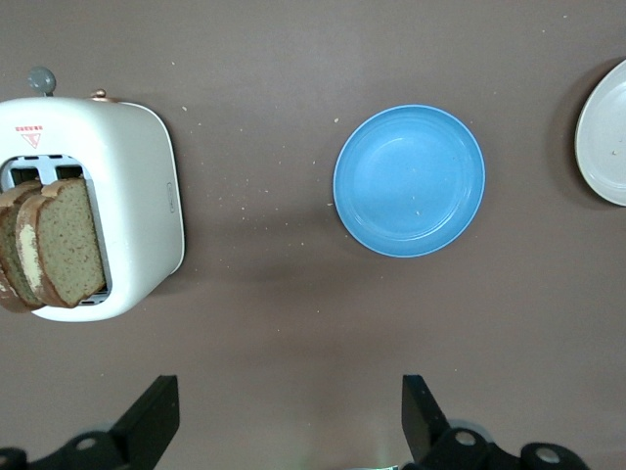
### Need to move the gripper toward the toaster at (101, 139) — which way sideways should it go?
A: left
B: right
A

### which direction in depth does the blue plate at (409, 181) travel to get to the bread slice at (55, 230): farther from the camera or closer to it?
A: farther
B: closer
B

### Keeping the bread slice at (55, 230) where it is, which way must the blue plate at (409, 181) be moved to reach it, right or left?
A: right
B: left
B

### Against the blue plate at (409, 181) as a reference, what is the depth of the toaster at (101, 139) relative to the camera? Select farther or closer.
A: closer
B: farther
A

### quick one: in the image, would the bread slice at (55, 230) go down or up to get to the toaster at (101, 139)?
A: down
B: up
B

